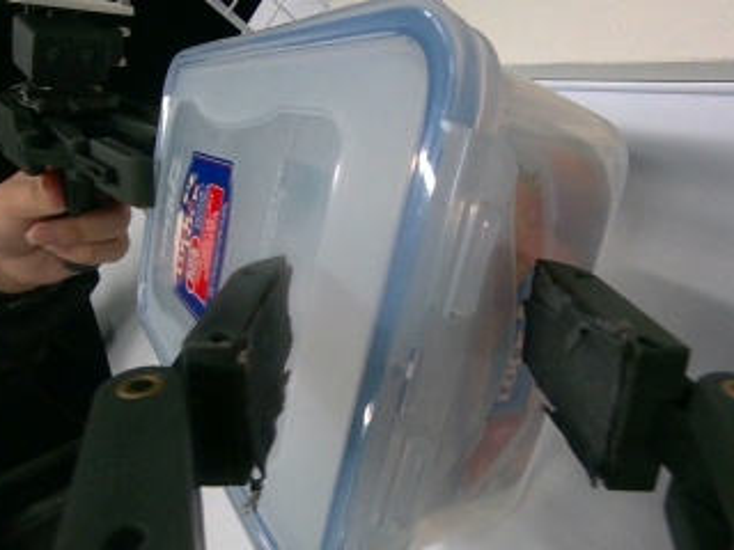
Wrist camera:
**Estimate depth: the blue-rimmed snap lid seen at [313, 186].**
11.7 cm.

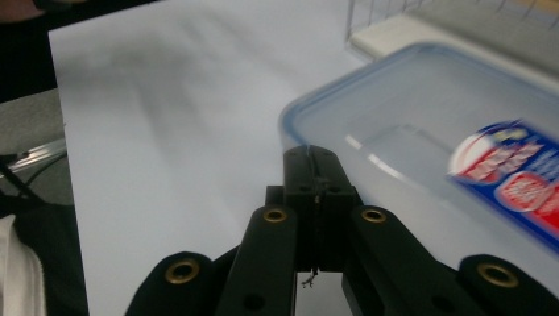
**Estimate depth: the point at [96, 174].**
20.8 cm.

